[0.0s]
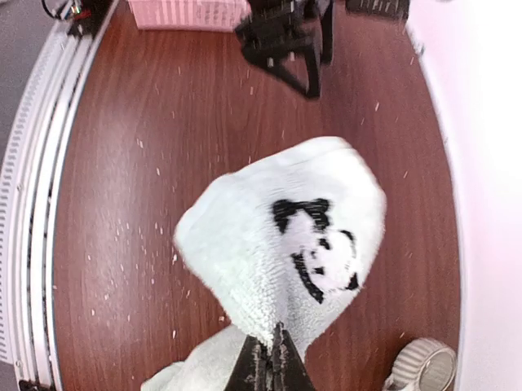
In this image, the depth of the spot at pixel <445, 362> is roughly 32.0 centimetres.
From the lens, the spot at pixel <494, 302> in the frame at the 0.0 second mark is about 37.1 centimetres away.
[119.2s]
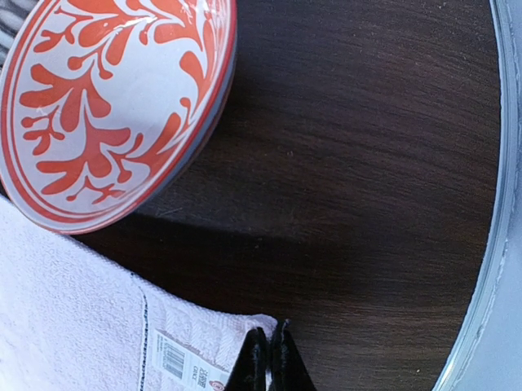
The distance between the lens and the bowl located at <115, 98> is 11.5 centimetres.
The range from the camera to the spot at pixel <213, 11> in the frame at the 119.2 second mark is 7.7 centimetres.
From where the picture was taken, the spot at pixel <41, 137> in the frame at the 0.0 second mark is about 33.6 centimetres away.
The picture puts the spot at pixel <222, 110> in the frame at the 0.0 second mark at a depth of 41.0 centimetres.
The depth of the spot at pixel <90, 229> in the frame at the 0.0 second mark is 32.8 centimetres.
